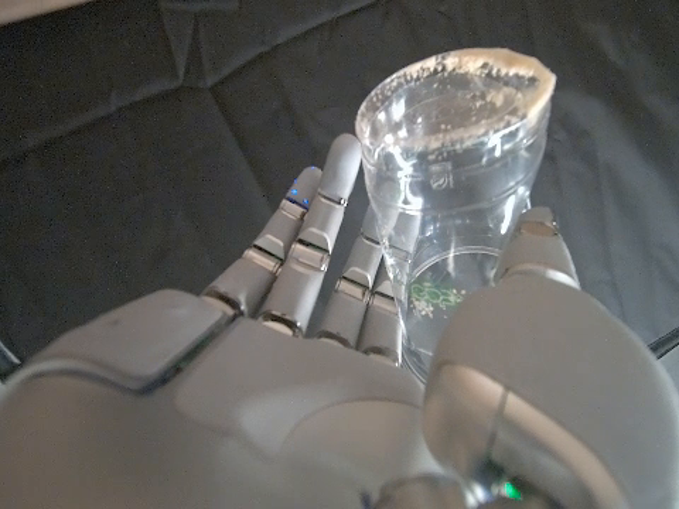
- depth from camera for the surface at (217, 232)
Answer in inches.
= 18.2
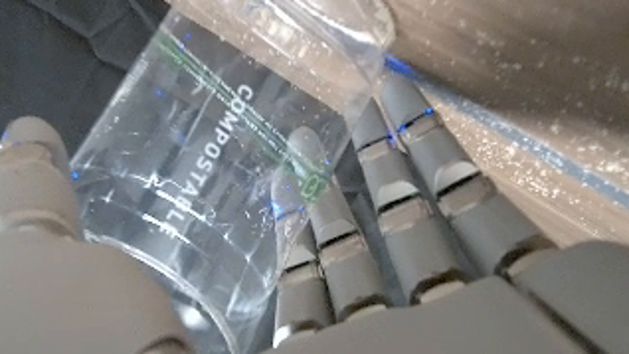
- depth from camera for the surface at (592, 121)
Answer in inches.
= 4.7
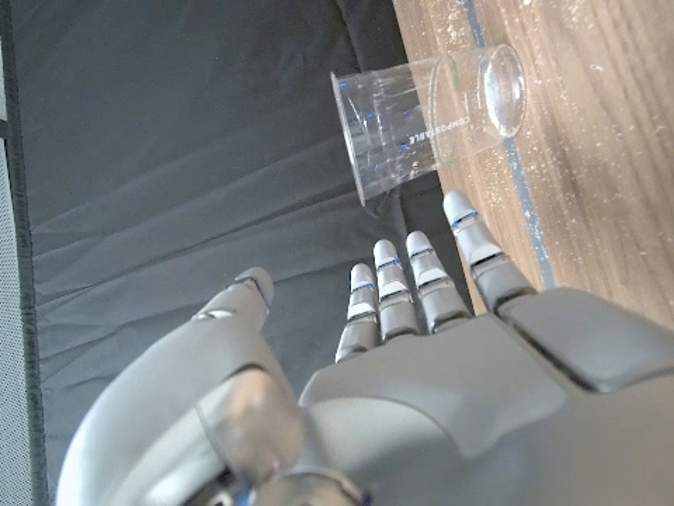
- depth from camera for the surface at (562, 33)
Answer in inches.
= 6.4
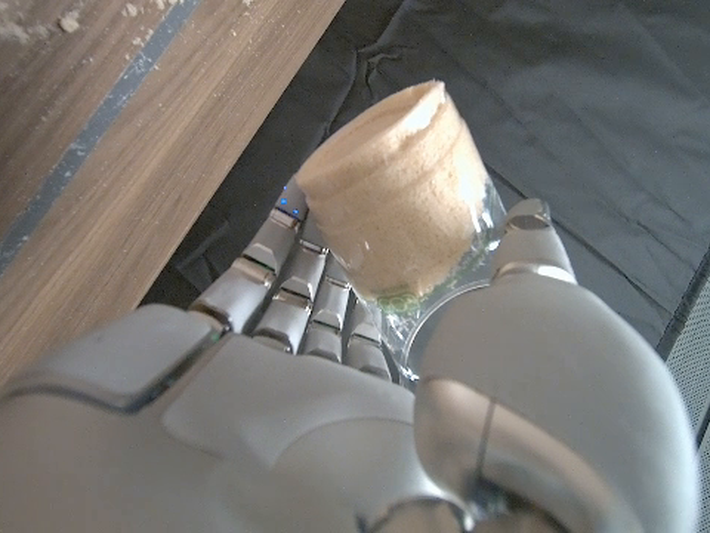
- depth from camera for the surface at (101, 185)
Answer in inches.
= 9.9
